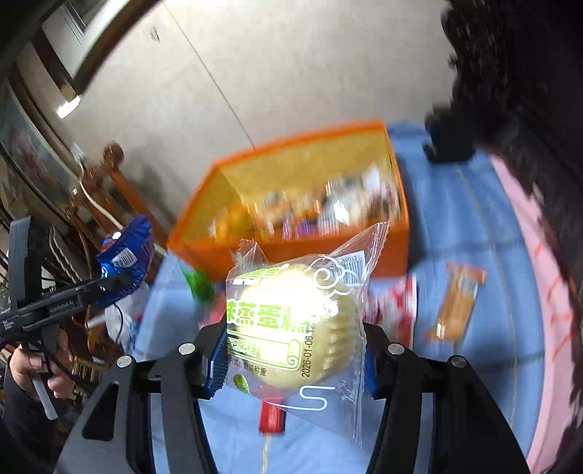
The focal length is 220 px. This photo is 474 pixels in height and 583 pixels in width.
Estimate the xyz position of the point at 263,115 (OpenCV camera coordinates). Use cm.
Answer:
(-6.3, -28.2, 41.6)

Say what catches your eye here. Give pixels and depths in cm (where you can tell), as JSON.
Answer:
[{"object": "clear-wrapped steamed cake", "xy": [295, 324]}, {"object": "red-and-white strawberry bag", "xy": [396, 314], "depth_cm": 23.6}, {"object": "orange wafer bar", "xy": [458, 306], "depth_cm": 19.5}, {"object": "orange box", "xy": [291, 252], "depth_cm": 25.3}]

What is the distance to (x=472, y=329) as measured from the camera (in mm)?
190

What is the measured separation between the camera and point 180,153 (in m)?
0.52

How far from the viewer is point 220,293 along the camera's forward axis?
363 millimetres

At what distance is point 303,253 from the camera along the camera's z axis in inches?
9.84

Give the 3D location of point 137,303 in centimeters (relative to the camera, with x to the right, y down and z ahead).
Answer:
(-60.2, 21.6, 69.7)

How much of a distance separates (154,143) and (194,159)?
13.7 cm

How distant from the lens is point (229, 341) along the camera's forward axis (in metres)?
0.09

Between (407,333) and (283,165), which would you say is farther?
(283,165)

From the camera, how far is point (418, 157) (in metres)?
0.37

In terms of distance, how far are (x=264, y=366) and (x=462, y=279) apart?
24.3 centimetres

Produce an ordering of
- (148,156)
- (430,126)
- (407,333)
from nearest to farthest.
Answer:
(407,333) < (430,126) < (148,156)

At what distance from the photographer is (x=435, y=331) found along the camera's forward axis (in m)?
0.20

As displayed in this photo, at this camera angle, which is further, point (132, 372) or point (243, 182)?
point (243, 182)

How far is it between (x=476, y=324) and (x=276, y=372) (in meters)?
0.26

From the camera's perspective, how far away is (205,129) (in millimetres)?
455

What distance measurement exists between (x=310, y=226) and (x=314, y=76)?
0.30 metres
